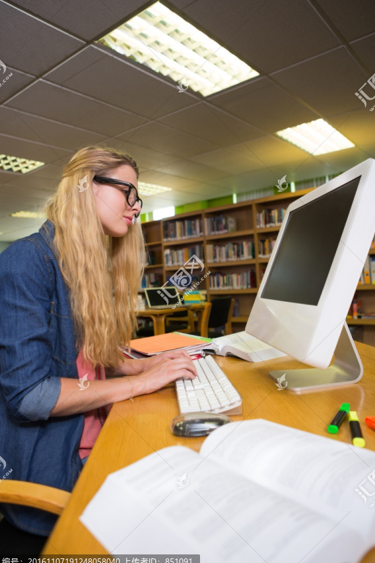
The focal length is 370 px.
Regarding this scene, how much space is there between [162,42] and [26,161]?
9.43 ft

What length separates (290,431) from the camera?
1.73 feet

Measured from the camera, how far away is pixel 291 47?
8.47 feet

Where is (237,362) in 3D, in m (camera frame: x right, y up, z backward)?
(0.15, -0.25, -1.13)

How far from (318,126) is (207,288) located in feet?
9.30

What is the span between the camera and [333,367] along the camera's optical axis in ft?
3.20

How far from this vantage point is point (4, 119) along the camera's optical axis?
344 centimetres

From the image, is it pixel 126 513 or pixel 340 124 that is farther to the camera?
pixel 340 124

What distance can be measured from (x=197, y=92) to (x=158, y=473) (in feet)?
11.1

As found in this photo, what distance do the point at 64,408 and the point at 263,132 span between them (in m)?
3.99

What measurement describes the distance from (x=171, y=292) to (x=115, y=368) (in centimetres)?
402

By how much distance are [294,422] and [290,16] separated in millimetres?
2547

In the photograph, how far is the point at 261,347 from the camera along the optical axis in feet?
4.01

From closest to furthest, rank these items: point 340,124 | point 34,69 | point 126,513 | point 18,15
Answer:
point 126,513 < point 18,15 < point 34,69 < point 340,124

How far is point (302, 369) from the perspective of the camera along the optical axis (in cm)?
98

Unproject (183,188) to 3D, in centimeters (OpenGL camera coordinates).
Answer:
(-6, 161, -632)

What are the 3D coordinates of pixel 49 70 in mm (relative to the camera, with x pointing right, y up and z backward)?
(-1024, 1563, -2696)

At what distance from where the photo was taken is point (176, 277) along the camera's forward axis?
6252 mm

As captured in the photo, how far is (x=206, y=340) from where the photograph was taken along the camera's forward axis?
4.20 feet

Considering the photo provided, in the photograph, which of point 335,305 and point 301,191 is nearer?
point 335,305

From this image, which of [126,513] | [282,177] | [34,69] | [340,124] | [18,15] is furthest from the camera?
[282,177]

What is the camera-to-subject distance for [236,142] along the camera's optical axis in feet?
14.0

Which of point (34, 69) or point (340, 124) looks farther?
point (340, 124)
